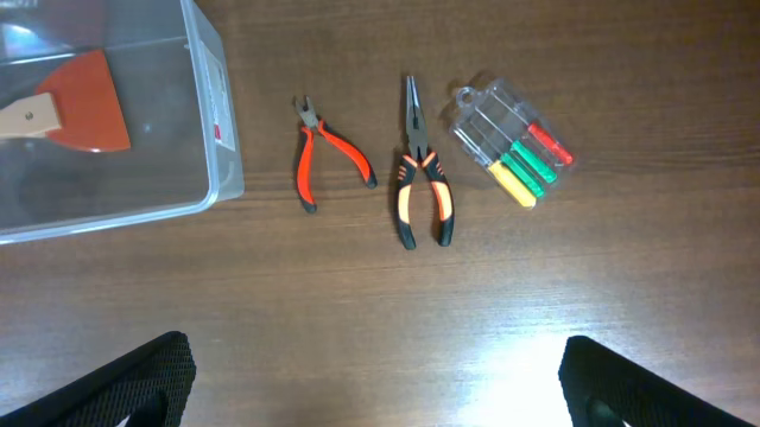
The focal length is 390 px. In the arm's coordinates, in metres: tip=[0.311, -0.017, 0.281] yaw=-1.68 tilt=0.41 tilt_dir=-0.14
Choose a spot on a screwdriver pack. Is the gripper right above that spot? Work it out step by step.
Screwdriver pack: at (502, 131)
Where the gripper would land: (373, 240)
Offset right in the picture ≈ 0.126 m
Offset up in the picture ≈ 0.109 m
Picture right, in the arm's axes = (cos(yaw), sin(yaw)) = (cos(-1.68), sin(-1.68)) = (-0.109, -0.994)
Picture up, in the arm's axes = (-sin(yaw), cos(yaw)) = (0.994, -0.109)
Move = offset right · picture right + offset up · picture up = 0.126 · (-0.109, -0.994) + 0.109 · (0.994, -0.109) = (0.095, -0.137) m
Goal = tip + move = (0.311, -0.017) + (0.095, -0.137) = (0.406, -0.154) m
Length of the move = √(0.095² + (-0.137)²) = 0.167 m
Lined up (within 0.02 m)? 0.167 ≥ 0.02, so no
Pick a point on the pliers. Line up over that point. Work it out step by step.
Pliers: at (420, 158)
Where the gripper would land: (373, 240)
Offset right in the picture ≈ 0.045 m
Offset up in the picture ≈ 0.081 m
Picture right, in the arm's axes = (cos(yaw), sin(yaw)) = (cos(-1.68), sin(-1.68)) = (-0.109, -0.994)
Picture up, in the arm's axes = (-sin(yaw), cos(yaw)) = (0.994, -0.109)
Move = offset right · picture right + offset up · picture up = 0.045 · (-0.109, -0.994) + 0.081 · (0.994, -0.109) = (0.076, -0.054) m
Goal = tip + move = (0.311, -0.017) + (0.076, -0.054) = (0.387, -0.071) m
Length of the move = √(0.076² + (-0.054)²) = 0.093 m
Lined up to begin with (within 0.02 m)? 0.093 ≥ 0.02, so no
